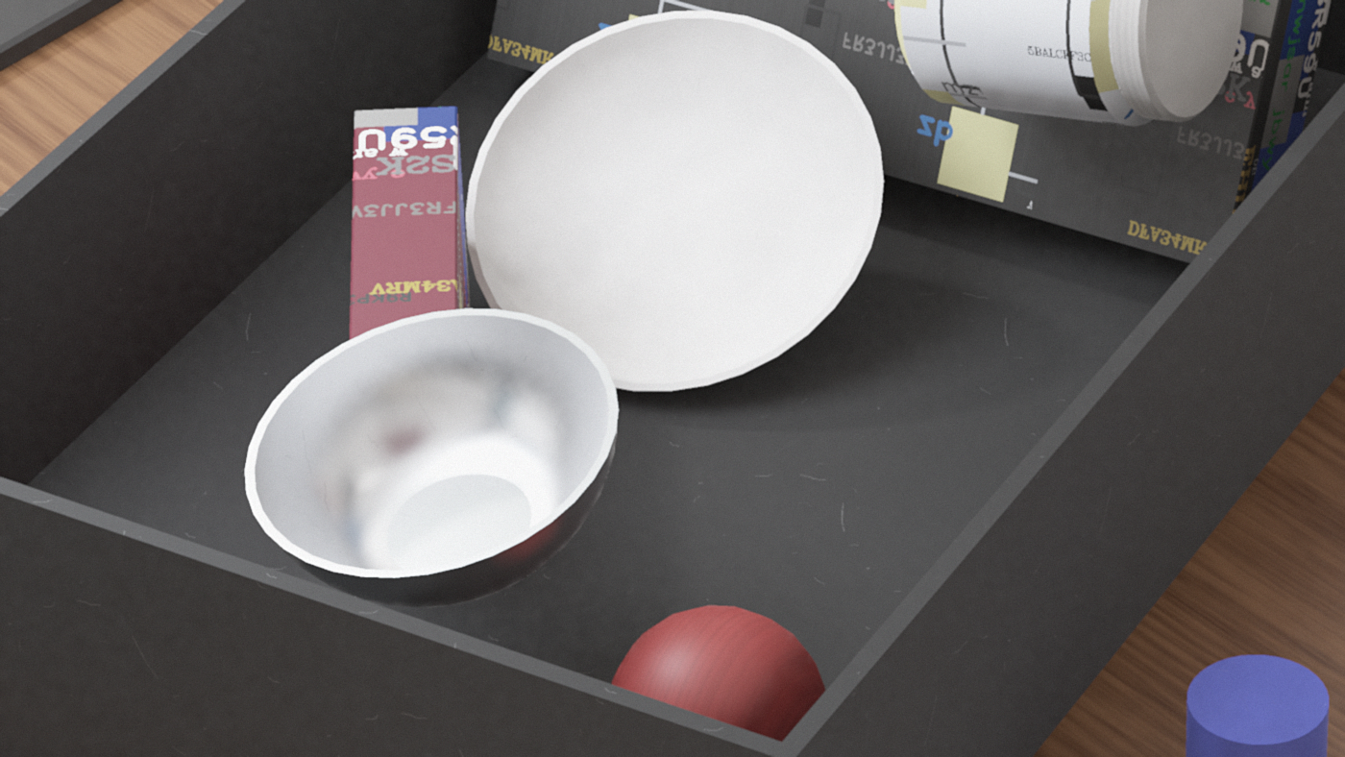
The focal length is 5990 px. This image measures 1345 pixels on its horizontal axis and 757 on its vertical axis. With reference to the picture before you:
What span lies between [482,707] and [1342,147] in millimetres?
424

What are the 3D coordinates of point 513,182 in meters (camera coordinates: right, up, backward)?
(-0.060, 0.074, -2.263)

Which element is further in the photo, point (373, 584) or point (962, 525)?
point (962, 525)

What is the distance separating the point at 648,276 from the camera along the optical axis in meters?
2.252

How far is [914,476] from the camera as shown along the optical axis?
85.37 inches

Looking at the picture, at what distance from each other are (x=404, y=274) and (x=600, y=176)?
174 millimetres

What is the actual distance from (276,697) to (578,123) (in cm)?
37.9

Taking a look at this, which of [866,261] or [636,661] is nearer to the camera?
[636,661]

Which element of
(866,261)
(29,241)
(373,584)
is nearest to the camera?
(373,584)

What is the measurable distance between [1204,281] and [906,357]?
0.629ft

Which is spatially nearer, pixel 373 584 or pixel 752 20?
pixel 373 584

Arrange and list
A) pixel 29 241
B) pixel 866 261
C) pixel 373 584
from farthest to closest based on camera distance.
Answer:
1. pixel 866 261
2. pixel 29 241
3. pixel 373 584

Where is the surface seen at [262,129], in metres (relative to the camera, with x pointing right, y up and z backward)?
(-0.155, 0.094, -2.262)

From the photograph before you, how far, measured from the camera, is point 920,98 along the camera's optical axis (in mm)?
2274

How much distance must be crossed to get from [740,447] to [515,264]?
0.125 metres

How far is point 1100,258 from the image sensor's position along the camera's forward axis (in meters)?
2.275

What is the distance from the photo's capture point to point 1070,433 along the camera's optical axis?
6.536ft

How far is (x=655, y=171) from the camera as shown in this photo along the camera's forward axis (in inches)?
89.41

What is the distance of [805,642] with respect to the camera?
2.094 metres

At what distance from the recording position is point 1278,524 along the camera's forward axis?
2.147 metres

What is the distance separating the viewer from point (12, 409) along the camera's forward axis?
84.97 inches

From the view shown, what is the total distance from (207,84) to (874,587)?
321mm

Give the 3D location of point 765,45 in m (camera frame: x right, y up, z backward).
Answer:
(0.035, 0.126, -2.259)
